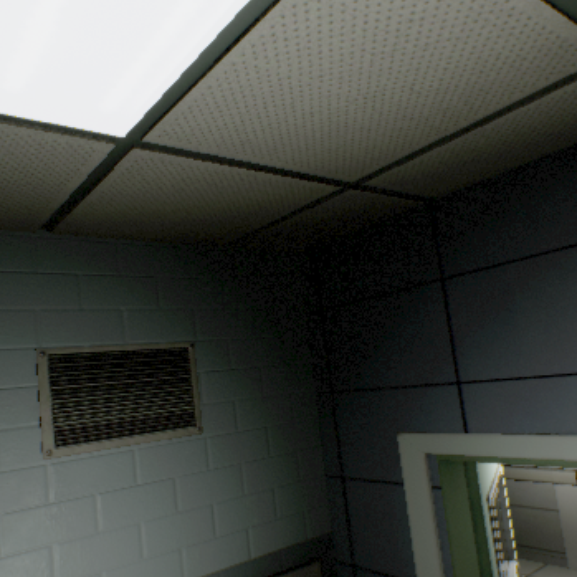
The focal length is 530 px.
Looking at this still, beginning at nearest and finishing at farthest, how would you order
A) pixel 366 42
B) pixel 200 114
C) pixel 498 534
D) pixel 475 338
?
pixel 366 42 < pixel 200 114 < pixel 475 338 < pixel 498 534

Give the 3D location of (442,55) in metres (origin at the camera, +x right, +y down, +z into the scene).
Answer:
(0.38, -0.58, 1.44)

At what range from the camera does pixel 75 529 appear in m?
2.13

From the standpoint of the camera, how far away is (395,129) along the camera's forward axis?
182cm

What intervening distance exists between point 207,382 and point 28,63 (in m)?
1.84

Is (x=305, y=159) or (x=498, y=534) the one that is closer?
(x=305, y=159)

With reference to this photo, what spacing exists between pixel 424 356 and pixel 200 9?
6.42 feet

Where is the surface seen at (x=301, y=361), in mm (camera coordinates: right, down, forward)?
(63, 447, 3178)

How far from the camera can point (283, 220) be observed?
265 cm

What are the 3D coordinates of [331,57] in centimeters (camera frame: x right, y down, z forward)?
(10, -56, 136)

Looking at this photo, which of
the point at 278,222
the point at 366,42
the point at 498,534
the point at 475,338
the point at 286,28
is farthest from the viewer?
the point at 498,534

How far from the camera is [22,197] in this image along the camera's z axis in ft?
6.25

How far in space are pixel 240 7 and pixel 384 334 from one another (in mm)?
1971

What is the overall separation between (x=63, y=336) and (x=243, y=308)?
40.5 inches

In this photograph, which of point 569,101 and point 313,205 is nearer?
point 569,101

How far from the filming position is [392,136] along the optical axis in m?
1.87

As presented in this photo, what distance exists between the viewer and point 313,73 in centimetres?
142

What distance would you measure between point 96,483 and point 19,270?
100 cm

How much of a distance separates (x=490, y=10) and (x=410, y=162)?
85 cm

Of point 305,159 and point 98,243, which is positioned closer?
point 305,159

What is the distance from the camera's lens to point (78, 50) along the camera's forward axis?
1177 millimetres

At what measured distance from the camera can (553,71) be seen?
161 cm

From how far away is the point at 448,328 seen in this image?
255cm
